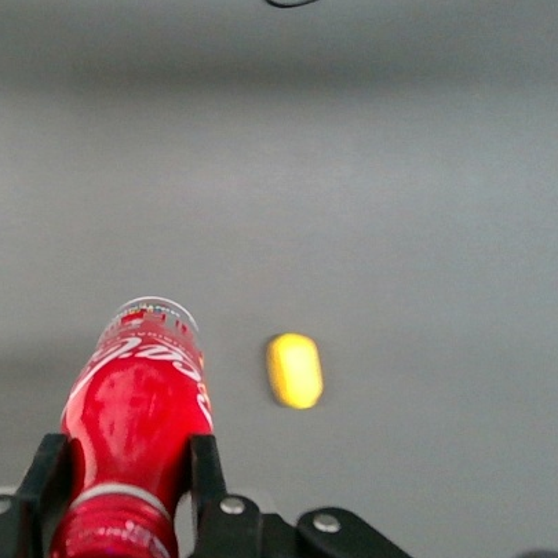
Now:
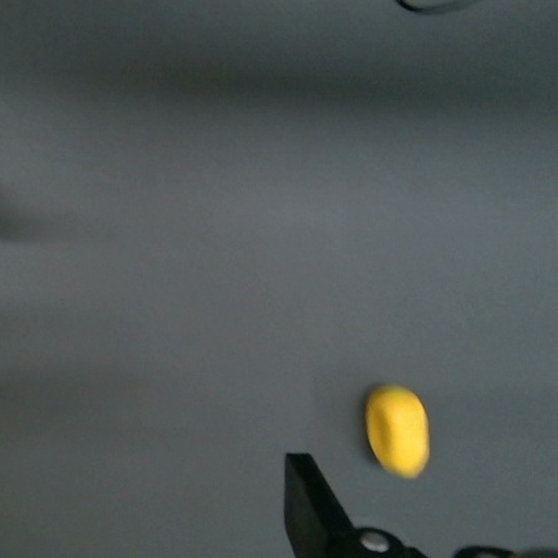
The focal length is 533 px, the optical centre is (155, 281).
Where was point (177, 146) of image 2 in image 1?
[88, 134]
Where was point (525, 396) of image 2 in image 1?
[412, 335]
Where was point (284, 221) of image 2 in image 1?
[185, 192]
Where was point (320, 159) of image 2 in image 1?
[211, 137]
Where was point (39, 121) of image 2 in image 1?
out of view
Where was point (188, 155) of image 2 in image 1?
[98, 140]
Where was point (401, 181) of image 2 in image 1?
[283, 151]
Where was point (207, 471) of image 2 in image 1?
hidden
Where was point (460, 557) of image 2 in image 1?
on the gripper
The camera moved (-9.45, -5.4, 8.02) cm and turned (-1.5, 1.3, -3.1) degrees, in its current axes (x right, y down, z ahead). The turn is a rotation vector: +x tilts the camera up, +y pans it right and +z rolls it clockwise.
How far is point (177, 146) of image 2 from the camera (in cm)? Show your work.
In image 1: (88, 134)
Lens distortion: small
With the camera's turn undone = (88, 134) rotated by (1.5, -1.3, 3.1) degrees = (84, 115)
Disparity in x = 84 - 177 = -93 px
Pixels from centre = 84 - 155 = -71 px
Depth = (focal length * move right - pixels from centre * move ahead) / disparity = (533 * (-9.45) - (-71) * 8.02) / (-93) = (-5036.85 - (-569.42)) / (-93) = -4467.43 / (-93) = 48.0 cm
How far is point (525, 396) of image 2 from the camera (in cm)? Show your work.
In image 1: (412, 335)
Lens distortion: too large to triangulate
Depth ~ 52.1 cm
